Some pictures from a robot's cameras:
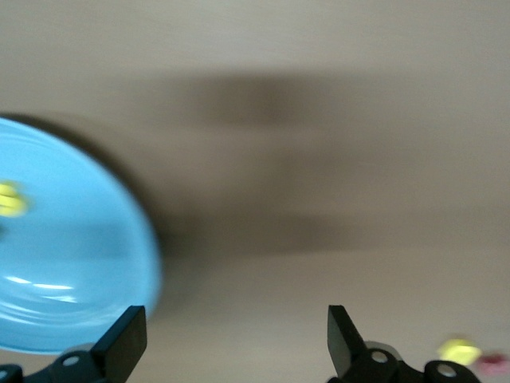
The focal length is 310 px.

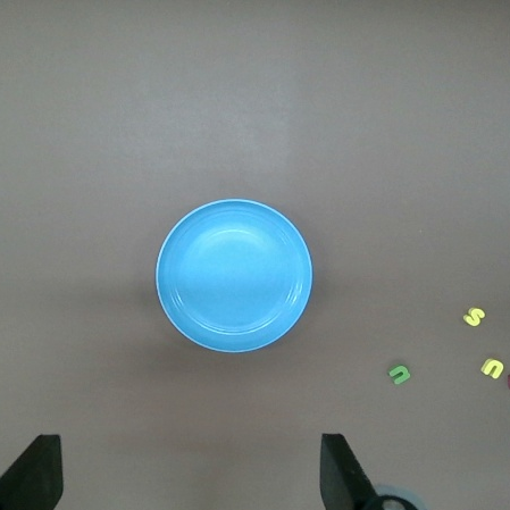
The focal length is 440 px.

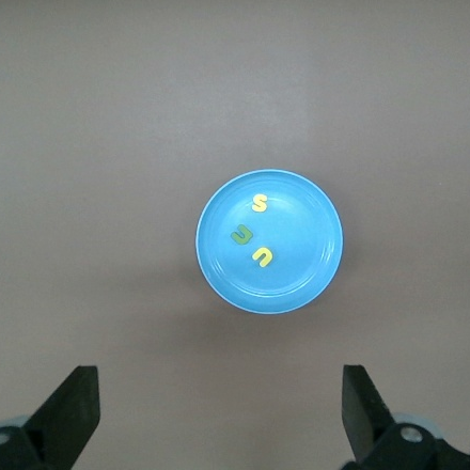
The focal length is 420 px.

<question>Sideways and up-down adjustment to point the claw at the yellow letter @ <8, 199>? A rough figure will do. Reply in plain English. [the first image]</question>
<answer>Move the gripper 16 cm to the left and 5 cm up.</answer>
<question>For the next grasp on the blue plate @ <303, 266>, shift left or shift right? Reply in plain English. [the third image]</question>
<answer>I'd say right.</answer>
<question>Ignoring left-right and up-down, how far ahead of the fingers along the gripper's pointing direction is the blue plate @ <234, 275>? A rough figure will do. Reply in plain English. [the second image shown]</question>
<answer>About 42 cm along the axis.</answer>
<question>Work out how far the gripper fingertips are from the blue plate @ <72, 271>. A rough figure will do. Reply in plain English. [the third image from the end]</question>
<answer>Something like 16 cm.</answer>
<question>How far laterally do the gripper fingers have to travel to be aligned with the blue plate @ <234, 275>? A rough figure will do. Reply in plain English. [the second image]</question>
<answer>3 cm to the right to line up with the blue plate @ <234, 275>.</answer>
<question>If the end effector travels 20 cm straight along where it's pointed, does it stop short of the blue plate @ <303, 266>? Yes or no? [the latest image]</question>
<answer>yes</answer>
